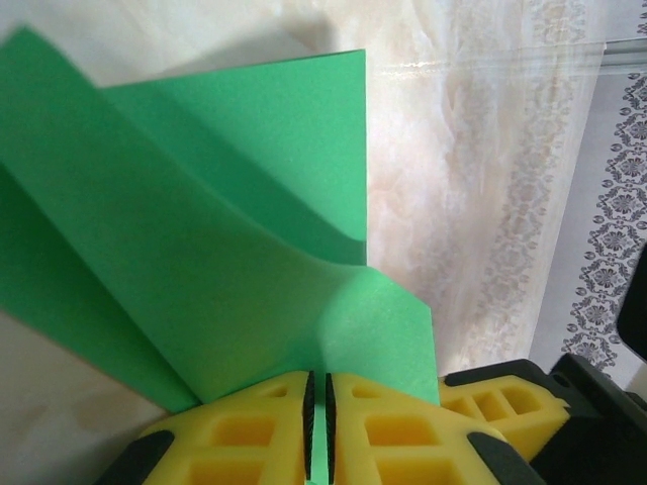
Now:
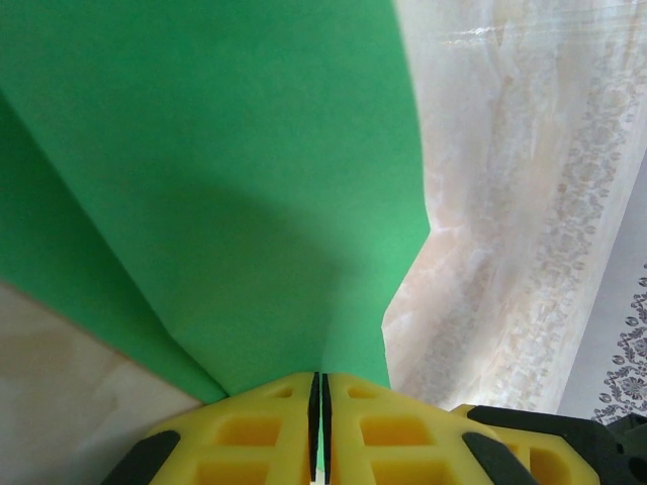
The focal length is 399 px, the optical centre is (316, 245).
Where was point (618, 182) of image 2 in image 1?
[552, 200]
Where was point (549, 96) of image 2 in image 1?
[493, 140]
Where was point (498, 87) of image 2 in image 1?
[453, 141]
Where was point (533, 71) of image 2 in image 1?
[479, 123]
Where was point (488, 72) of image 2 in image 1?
[444, 131]
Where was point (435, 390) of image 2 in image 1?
hidden
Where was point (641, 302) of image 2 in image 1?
[578, 305]
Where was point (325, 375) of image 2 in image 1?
on the gripper
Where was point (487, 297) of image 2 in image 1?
[450, 318]
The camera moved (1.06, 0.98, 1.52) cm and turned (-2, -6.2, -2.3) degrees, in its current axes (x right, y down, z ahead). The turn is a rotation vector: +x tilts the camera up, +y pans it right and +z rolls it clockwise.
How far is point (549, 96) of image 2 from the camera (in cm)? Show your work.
Match in image 1: (493, 140)
Lens distortion: small
With the camera's turn undone = (493, 140) rotated by (2, 6.2, 2.3) degrees = (554, 127)
Parallax in y = 127 - 96 = 31 px
Pixels from centre = 127 - 245 = -118 px
Depth = (focal length * move down - pixels from centre * move ahead) / parallax = (399 * 0.98 - (-118) * 1.52) / 31 = (391.02 - (-179.36)) / 31 = 570.38 / 31 = 18.4 cm
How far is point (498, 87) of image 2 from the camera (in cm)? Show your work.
Match in image 1: (453, 141)
Lens distortion: small
With the camera's turn undone = (453, 141) rotated by (2, 6.2, 2.3) degrees = (510, 128)
Parallax in y = 128 - 87 = 41 px
Pixels from centre = 128 - 245 = -117 px
Depth = (focal length * move down - pixels from centre * move ahead) / parallax = (399 * 0.98 - (-117) * 1.52) / 41 = (391.02 - (-177.84)) / 41 = 568.86 / 41 = 13.9 cm
